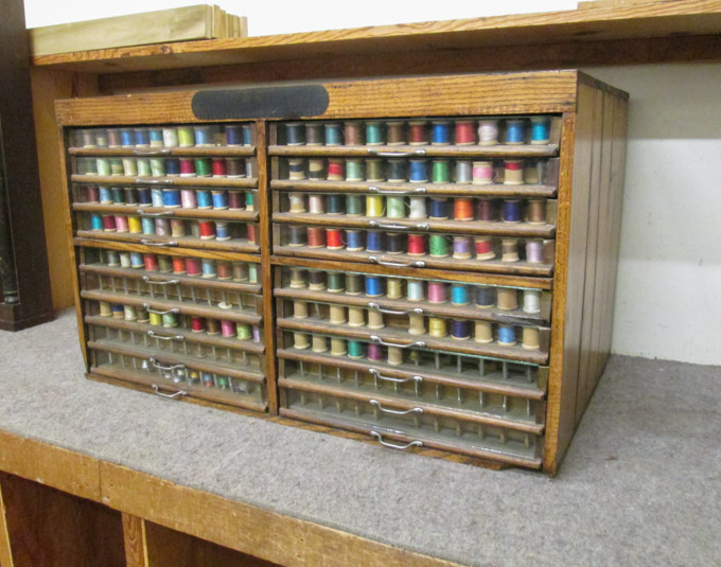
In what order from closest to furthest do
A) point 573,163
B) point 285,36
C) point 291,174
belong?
point 573,163 → point 291,174 → point 285,36

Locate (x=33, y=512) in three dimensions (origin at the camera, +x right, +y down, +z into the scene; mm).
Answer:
(-641, 449, 1243)

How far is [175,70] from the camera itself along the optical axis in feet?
5.61

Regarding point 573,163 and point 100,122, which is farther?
point 100,122

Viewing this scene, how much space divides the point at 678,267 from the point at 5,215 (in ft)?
5.19

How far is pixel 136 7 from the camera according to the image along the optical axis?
5.72 feet

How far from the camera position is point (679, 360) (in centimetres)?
142

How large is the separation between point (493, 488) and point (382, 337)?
0.93 ft

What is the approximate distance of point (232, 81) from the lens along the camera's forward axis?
5.38ft

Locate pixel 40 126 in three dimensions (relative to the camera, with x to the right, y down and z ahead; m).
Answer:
(-0.85, -0.42, 1.69)

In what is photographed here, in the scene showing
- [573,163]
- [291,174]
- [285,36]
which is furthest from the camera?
[285,36]

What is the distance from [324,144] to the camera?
1.04 metres

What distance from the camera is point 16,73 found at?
1568 mm

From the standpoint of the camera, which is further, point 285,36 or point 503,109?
point 285,36

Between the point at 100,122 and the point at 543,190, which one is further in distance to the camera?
the point at 100,122

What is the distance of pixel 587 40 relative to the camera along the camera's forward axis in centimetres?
128

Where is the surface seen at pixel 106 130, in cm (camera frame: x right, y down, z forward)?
(-49, -30, 123)

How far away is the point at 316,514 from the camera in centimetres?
87

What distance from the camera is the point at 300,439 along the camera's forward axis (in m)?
1.08

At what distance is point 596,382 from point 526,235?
1.71 ft

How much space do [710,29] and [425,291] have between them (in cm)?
74

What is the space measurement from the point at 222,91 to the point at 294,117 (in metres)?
0.15

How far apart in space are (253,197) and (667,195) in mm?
882
